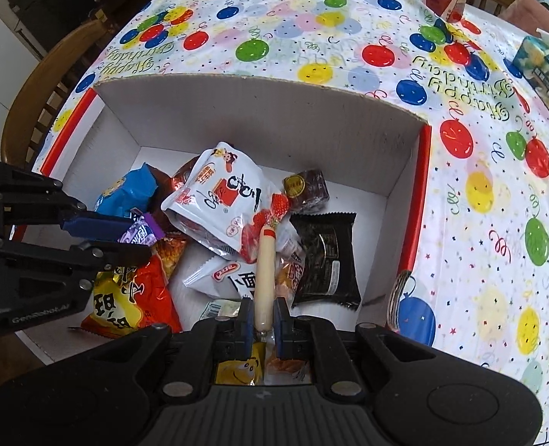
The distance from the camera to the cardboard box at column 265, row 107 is 19.3 cm.
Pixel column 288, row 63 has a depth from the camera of 31.9 cm.
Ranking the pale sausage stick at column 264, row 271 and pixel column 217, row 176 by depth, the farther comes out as pixel column 217, row 176.
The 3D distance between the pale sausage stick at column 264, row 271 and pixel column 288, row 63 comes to 28.1 cm.
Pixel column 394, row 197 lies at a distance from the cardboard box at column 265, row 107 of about 11.8 cm.
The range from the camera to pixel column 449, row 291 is 21.4 cm.
